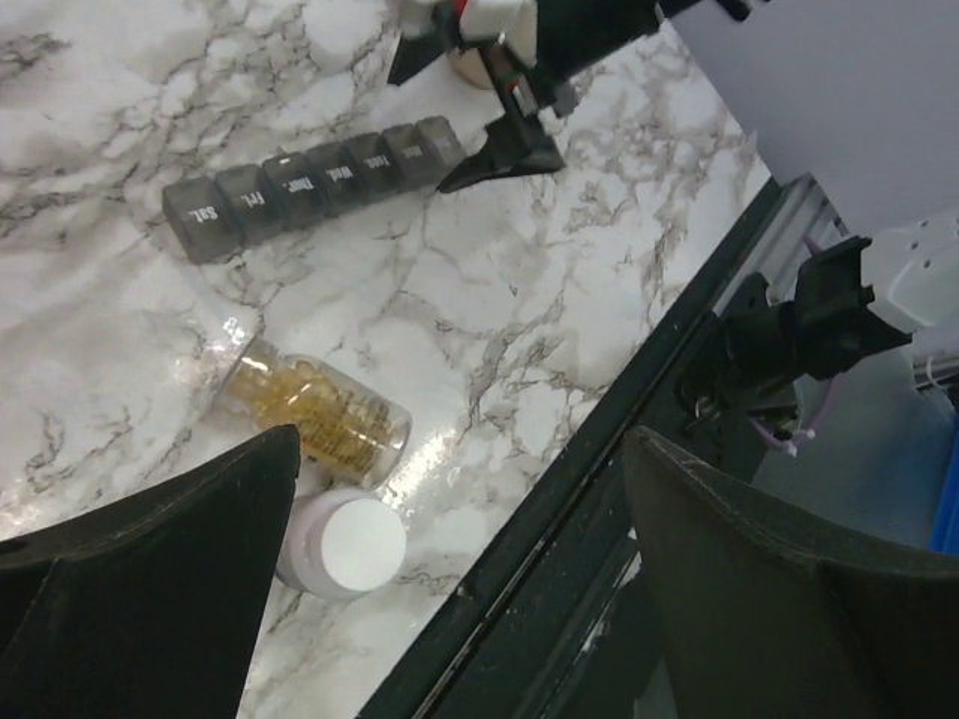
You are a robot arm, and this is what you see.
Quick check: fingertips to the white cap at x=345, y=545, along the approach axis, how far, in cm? 1.8
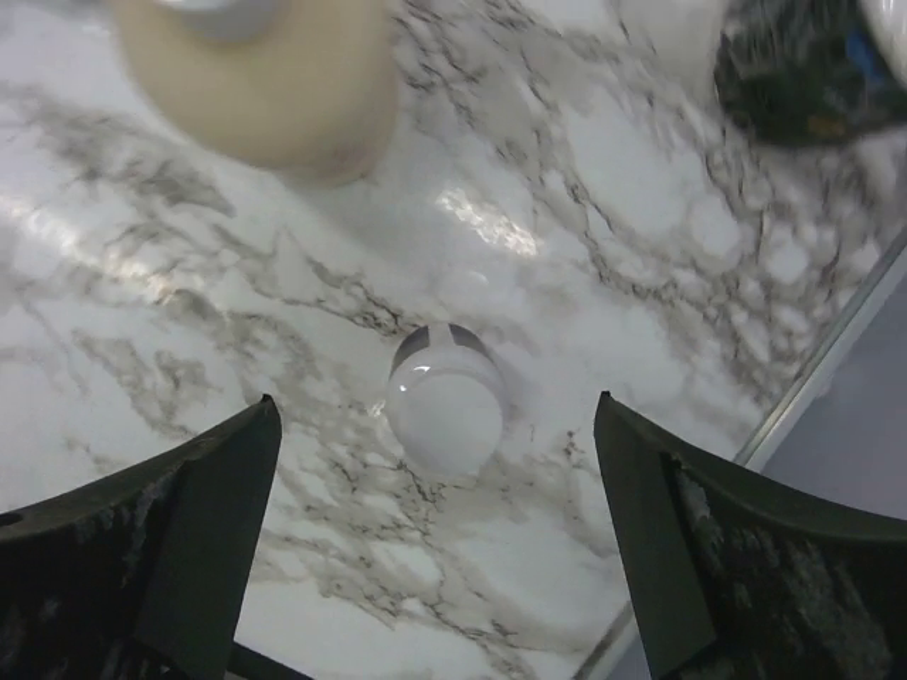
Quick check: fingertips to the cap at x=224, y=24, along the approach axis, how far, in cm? 5.8
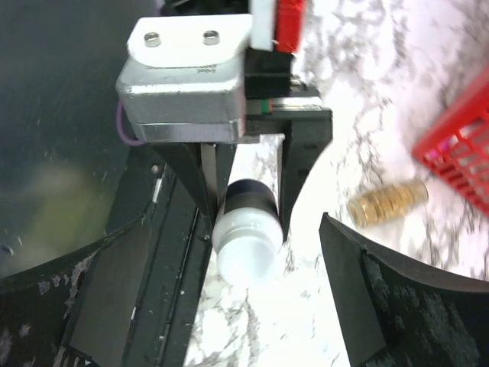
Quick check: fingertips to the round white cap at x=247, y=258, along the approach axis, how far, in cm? 0.5
